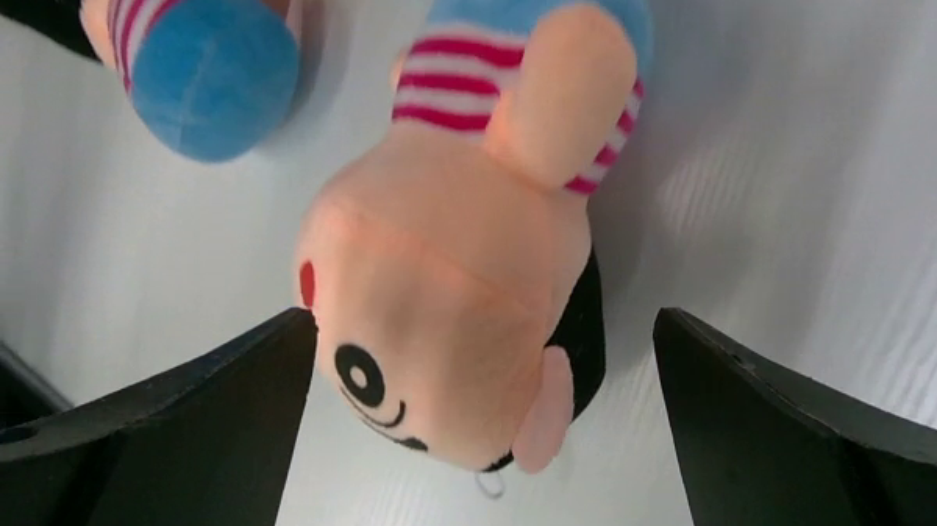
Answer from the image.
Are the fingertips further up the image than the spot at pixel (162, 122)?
No.
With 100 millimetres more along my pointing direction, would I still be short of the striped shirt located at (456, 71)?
No
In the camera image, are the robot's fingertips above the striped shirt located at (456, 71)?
No.
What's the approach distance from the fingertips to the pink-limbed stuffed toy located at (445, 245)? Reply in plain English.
Moving straight along its axis, the tool tip reaches the level of the pink-limbed stuffed toy located at (445, 245) after 17 millimetres.
